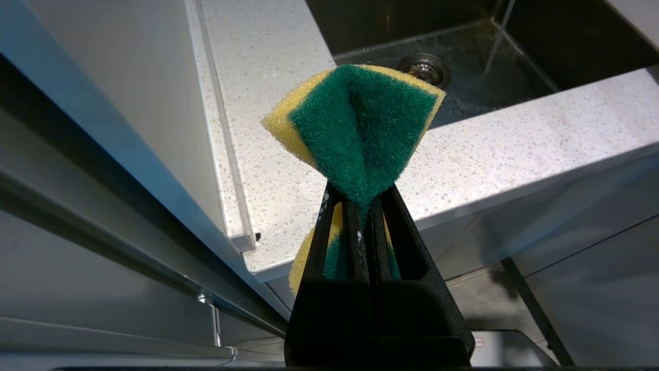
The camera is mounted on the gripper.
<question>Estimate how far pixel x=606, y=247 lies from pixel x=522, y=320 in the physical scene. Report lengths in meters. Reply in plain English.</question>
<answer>My estimate is 0.430 metres.</answer>
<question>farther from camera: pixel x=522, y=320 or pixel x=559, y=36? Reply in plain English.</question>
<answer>I'd go with pixel x=522, y=320.</answer>
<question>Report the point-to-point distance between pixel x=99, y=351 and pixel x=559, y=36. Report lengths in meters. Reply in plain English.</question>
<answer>Just about 0.876 metres.</answer>
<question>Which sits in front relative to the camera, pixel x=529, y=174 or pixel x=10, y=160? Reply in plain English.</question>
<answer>Pixel x=10, y=160 is nearer.</answer>
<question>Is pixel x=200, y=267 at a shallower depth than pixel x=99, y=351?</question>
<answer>No.</answer>
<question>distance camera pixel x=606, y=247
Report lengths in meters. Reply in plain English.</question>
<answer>Maybe 0.716 metres.</answer>
